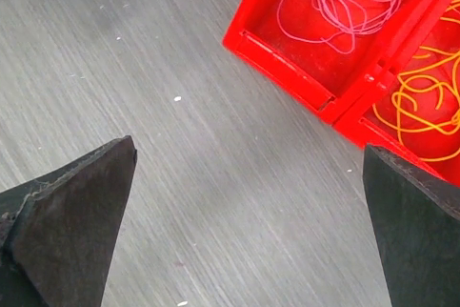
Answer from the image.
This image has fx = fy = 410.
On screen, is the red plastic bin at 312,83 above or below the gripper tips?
Above.

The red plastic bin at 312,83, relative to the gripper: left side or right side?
Right.

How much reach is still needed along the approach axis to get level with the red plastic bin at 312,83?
About 5.9 in.

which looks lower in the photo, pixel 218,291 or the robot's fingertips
Pixel 218,291.

